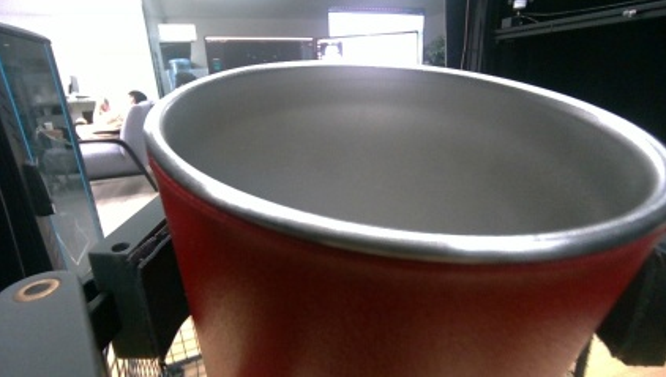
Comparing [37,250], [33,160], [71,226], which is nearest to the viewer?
[37,250]

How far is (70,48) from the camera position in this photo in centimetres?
399.3

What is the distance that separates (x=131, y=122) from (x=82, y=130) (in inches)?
23.93

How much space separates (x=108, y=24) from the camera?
4.041 metres

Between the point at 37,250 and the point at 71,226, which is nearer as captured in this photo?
the point at 37,250

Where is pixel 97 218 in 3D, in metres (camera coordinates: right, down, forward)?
(-1.274, 0.162, 1.826)

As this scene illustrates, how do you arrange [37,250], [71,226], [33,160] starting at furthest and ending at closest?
[71,226], [33,160], [37,250]

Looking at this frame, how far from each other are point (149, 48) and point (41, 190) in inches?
144.51

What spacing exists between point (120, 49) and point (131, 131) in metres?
1.568

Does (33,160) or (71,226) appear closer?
(33,160)

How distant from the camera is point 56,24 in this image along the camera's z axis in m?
3.909

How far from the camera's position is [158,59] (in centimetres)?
414.2

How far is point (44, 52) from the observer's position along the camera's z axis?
59.82 inches

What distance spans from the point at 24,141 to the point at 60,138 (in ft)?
1.218

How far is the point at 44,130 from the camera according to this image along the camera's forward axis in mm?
1399

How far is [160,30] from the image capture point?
13.400ft

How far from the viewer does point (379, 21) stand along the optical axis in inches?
95.41

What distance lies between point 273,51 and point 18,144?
1179 millimetres

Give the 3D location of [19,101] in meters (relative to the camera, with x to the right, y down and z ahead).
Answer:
(-1.159, -0.322, 1.248)

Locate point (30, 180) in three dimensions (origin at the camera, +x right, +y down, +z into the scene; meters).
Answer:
(-1.048, -0.028, 1.169)

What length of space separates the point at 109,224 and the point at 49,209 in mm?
1452

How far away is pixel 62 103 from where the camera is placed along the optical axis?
160.2 cm
